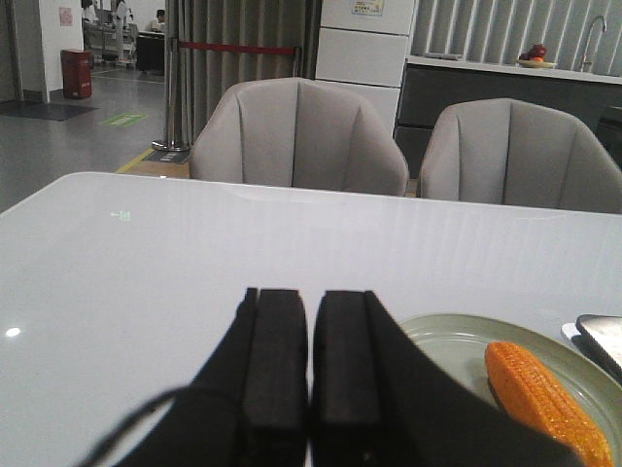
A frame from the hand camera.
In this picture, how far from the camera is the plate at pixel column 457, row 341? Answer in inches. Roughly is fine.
18 inches
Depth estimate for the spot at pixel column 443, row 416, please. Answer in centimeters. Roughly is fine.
7 centimeters
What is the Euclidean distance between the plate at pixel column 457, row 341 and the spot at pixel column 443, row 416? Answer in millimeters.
409 millimeters
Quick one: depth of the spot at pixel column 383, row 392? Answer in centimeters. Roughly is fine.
8 centimeters
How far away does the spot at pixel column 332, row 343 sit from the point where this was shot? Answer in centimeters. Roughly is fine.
9 centimeters
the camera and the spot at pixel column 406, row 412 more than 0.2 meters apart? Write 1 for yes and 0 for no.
0
